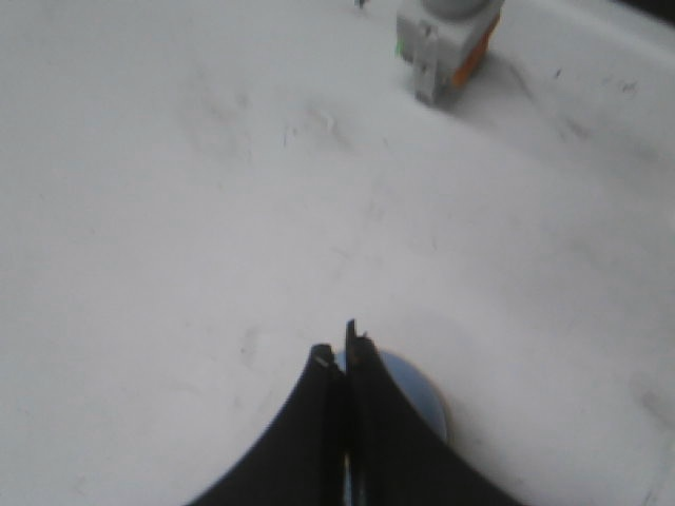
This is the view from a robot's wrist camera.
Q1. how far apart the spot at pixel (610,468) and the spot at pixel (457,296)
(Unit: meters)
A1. About 0.081 meters.

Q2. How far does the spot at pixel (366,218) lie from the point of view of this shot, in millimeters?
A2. About 231 millimeters.

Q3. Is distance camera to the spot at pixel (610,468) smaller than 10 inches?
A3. Yes.

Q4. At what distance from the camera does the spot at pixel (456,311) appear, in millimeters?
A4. About 214 millimeters.

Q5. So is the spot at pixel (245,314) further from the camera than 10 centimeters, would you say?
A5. Yes.

